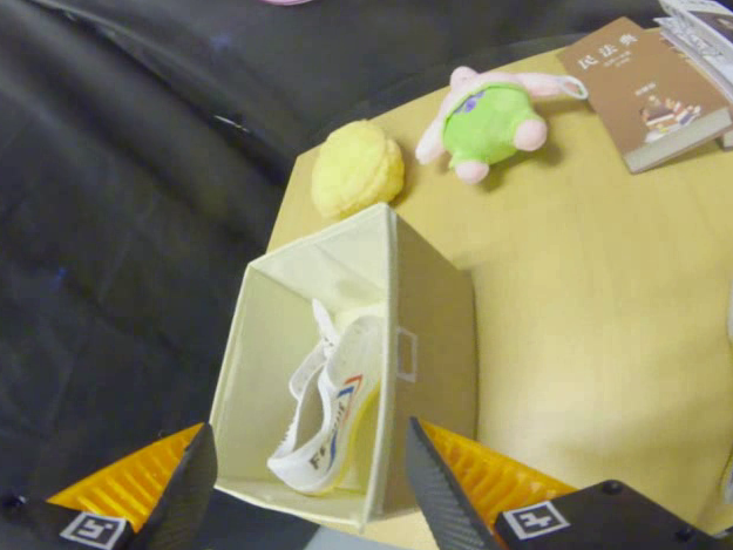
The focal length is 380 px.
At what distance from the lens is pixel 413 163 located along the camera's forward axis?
60.1 cm

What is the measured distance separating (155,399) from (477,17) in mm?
1176

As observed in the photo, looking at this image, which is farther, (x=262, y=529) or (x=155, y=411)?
(x=262, y=529)

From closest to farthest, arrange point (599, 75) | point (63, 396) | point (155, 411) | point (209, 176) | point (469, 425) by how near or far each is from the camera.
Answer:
1. point (469, 425)
2. point (599, 75)
3. point (63, 396)
4. point (155, 411)
5. point (209, 176)

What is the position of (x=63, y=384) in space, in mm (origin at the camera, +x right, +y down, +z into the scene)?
(-592, 250, 561)

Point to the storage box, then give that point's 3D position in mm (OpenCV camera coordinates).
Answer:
[432, 339], at (53, 58, 299)

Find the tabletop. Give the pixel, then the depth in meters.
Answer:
[608, 317], 0.316 meters

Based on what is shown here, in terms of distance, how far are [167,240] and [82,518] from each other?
85.0 cm

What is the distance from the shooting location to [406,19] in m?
0.644

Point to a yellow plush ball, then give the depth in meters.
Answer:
[355, 168], 0.531 meters

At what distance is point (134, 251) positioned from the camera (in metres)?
0.732

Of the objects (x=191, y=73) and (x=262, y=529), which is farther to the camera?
(x=262, y=529)

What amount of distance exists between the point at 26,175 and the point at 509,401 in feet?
3.209

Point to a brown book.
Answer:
(642, 95)

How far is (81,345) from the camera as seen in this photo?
0.609 metres

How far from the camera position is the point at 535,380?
0.332 metres

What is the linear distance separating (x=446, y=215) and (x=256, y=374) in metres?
0.334

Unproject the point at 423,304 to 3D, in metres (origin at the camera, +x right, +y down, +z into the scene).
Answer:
(0.046, 0.026, 0.305)

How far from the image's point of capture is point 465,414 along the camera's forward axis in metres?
0.320

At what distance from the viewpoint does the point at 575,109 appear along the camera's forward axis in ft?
1.473

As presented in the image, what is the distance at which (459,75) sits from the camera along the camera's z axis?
546 millimetres
